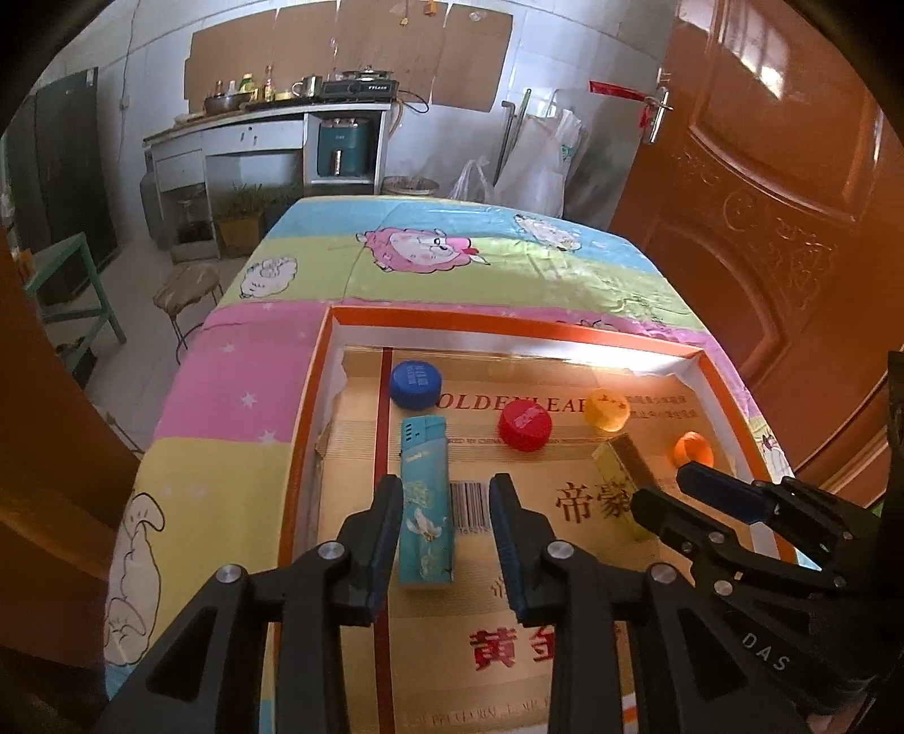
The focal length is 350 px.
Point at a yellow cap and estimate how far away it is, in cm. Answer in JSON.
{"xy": [608, 410], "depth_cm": 20.0}
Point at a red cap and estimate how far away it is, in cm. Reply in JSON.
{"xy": [526, 427], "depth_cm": 18.0}
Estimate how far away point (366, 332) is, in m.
0.21
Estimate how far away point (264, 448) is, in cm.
16.4
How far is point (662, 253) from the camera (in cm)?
68.4
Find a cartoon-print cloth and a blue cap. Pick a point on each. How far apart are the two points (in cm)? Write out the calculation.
Cartoon-print cloth: pixel (452, 260), depth ≈ 32.1 cm
Blue cap: pixel (416, 384), depth ≈ 19.0 cm
Difference in the image plane ≈ 12.7 cm
Depth difference = 32.1 - 19.0 = 13.1 cm
Straight-line distance = sqrt(difference in the image plane^2 + depth difference^2) = sqrt(12.7^2 + 13.1^2) = 18.2 cm
